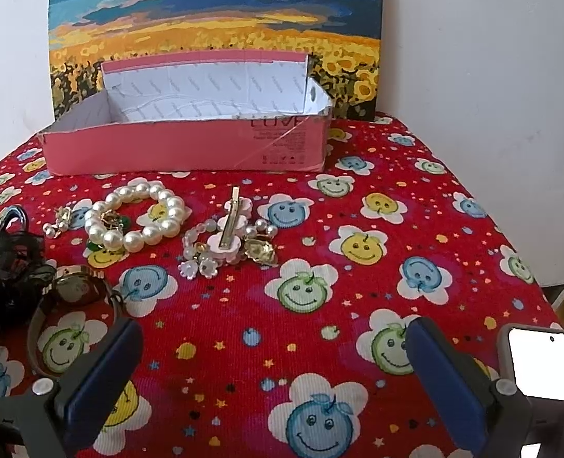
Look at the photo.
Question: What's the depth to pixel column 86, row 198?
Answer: 228 millimeters, roughly.

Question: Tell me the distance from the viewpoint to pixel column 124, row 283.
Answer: The depth is 161 millimeters.

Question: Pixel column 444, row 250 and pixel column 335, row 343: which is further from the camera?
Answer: That would be pixel column 444, row 250.

